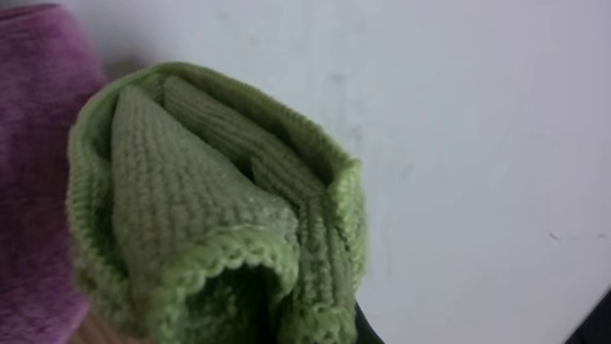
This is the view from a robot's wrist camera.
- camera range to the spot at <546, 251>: 23.4 cm
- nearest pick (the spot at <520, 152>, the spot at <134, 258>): The spot at <134, 258>
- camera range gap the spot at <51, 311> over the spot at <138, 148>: 4.4 cm
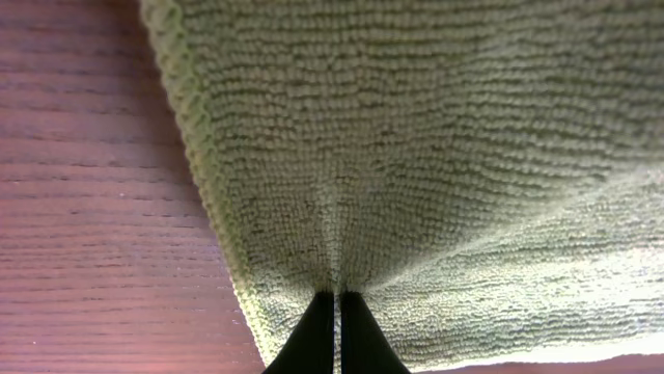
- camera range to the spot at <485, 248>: 9.1 cm
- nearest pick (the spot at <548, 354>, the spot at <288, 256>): The spot at <288, 256>
